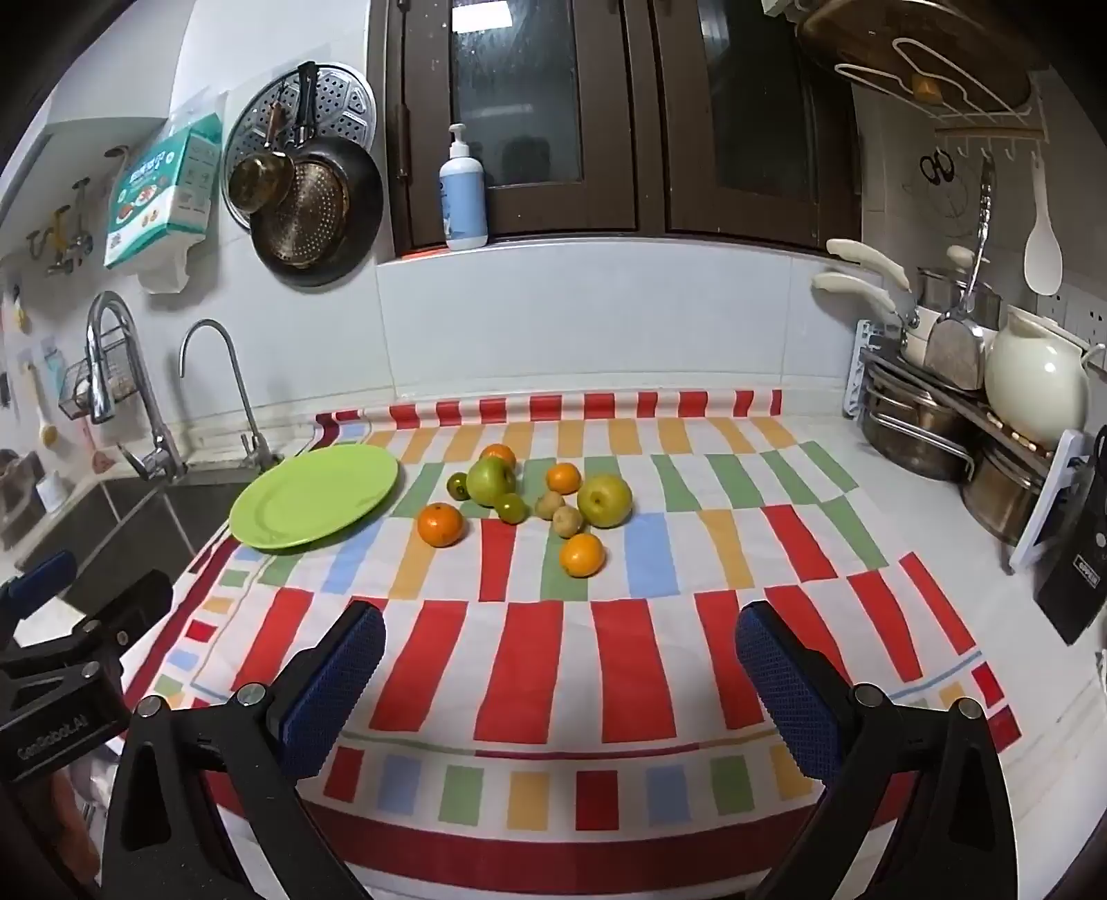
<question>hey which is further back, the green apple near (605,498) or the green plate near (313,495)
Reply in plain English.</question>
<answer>Between the green apple near (605,498) and the green plate near (313,495), the greater distance from the camera belongs to the green plate.</answer>
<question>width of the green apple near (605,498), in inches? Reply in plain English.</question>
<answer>The breadth of the green apple near (605,498) is about 1.9 inches.</answer>
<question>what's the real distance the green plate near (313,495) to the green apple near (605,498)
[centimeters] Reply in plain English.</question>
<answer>A string stretched from the green plate near (313,495) to the green apple near (605,498) would measure 34.7 centimeters.</answer>
